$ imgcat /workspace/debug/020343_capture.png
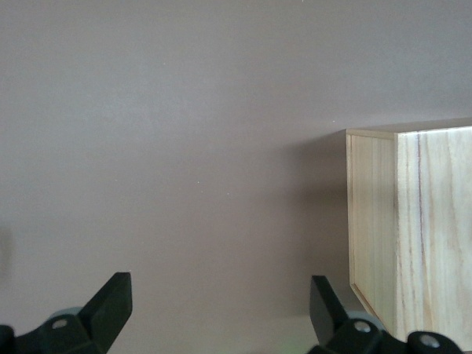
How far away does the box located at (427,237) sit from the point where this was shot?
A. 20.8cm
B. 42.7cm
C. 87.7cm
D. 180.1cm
B
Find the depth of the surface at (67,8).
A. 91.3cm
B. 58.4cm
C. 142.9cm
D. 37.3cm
B
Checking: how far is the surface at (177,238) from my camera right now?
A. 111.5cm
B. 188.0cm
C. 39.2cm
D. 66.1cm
D
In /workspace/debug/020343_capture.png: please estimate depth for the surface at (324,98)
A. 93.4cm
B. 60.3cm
B
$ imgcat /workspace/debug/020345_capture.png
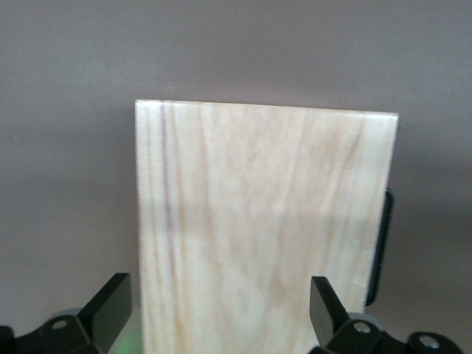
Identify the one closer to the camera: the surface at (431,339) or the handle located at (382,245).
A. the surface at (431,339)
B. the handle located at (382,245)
A
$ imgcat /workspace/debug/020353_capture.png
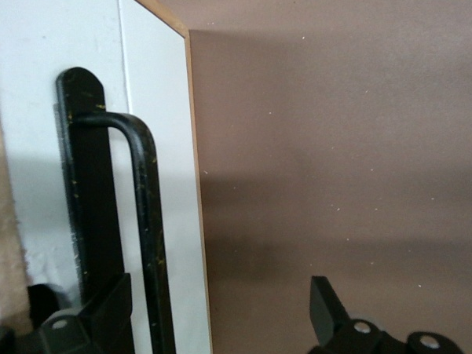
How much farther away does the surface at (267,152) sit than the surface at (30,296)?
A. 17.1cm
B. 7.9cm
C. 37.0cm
A
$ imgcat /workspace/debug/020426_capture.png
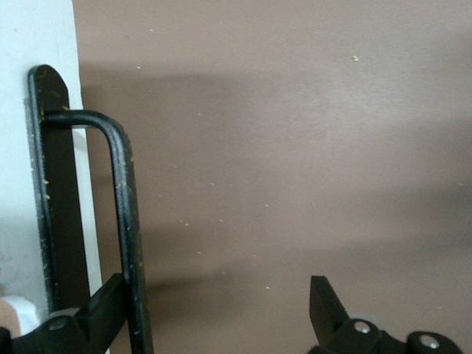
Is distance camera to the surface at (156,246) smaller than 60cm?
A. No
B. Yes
B
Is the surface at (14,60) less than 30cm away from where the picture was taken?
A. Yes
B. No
A
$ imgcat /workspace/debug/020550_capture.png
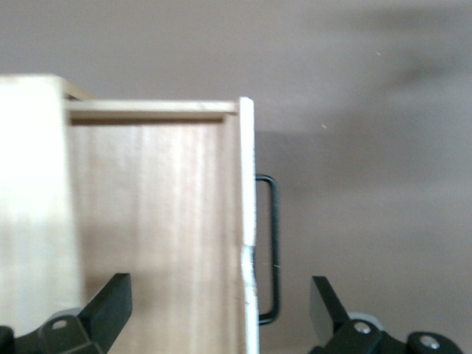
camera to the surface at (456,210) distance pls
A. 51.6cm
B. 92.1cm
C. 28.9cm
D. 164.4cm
A
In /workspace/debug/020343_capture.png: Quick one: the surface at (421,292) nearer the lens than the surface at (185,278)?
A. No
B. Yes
B
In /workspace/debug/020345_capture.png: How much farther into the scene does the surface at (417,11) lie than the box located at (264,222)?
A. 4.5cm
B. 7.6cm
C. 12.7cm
C
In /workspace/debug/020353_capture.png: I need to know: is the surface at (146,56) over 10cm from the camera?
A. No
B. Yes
B
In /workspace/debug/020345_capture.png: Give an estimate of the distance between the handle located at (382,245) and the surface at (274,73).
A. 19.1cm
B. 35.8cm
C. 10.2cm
B
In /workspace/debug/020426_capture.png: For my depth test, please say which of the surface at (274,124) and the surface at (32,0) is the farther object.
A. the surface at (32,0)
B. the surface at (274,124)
B
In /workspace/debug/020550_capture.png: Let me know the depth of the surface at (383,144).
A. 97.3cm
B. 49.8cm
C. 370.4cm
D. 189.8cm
B
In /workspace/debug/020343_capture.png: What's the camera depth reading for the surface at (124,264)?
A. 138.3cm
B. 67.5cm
B
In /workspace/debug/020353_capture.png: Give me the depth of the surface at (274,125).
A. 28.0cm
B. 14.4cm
A
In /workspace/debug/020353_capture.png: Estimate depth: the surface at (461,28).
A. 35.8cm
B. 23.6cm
B
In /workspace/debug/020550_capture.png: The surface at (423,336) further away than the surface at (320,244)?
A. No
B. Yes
A
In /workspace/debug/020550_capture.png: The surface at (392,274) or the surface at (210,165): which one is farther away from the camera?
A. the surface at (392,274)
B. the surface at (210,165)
A
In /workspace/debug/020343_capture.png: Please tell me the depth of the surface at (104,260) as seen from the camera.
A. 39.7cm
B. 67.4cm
B
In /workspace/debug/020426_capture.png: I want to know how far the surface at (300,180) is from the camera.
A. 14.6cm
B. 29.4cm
B
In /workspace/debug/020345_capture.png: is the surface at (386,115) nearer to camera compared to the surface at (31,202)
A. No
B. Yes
B
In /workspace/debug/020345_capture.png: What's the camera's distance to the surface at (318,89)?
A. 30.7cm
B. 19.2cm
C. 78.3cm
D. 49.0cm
D
